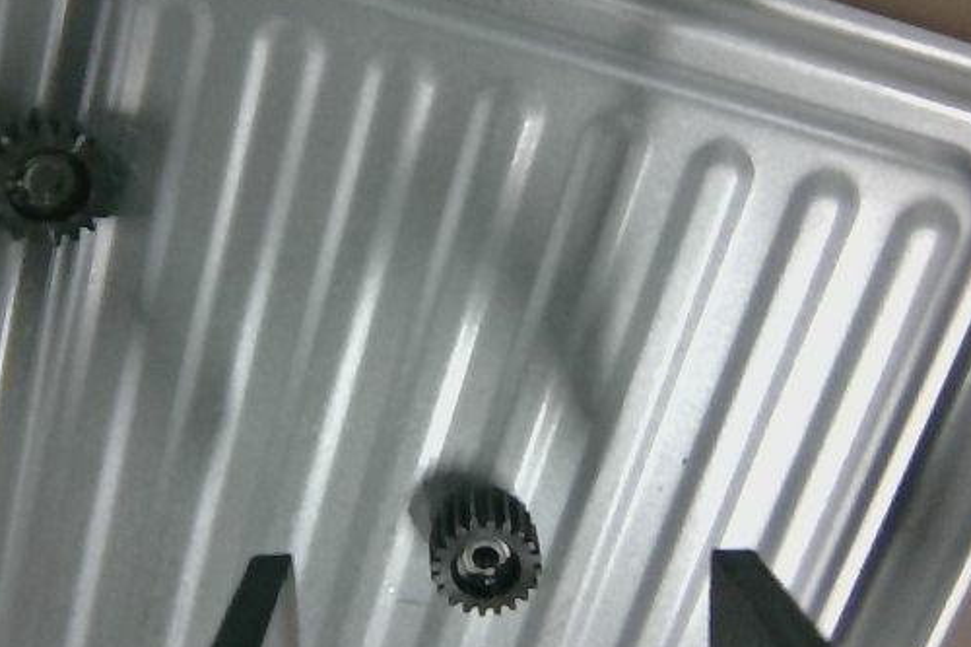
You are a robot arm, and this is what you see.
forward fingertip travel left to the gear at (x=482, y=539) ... 13 mm
